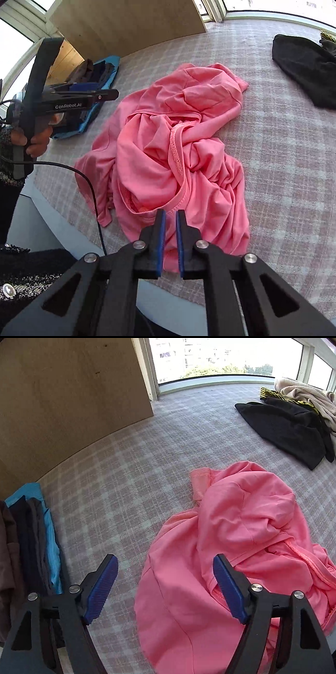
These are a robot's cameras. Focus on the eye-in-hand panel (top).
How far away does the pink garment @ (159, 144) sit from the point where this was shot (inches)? Approximately 7.3in
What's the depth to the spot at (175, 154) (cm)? Approximately 17.4cm
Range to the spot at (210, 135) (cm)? Approximately 19.7cm
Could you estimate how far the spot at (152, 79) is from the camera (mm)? Approximately 335mm
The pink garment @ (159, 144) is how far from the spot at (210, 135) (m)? Approximately 0.067m
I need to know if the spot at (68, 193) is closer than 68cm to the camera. Yep
